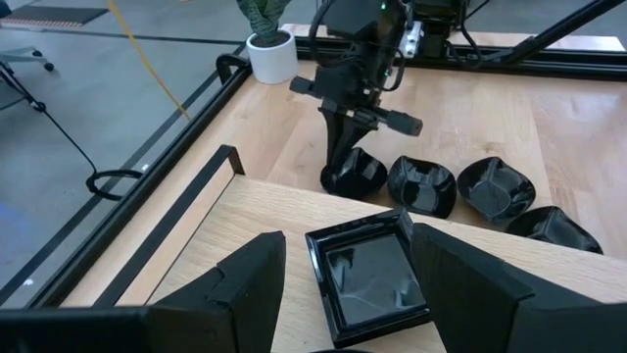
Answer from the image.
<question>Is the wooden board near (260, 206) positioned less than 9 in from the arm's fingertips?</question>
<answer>Yes</answer>
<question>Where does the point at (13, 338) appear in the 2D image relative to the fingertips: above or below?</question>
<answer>Below</answer>
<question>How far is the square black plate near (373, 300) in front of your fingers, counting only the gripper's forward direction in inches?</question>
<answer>Approximately 1.5 in</answer>
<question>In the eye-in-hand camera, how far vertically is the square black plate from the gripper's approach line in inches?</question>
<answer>2.4 in down</answer>
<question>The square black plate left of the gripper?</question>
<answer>No</answer>
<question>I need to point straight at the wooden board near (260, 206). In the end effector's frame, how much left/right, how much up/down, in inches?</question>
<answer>2.1 in left and 1.9 in down</answer>
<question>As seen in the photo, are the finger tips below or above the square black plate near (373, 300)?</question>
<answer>Above</answer>
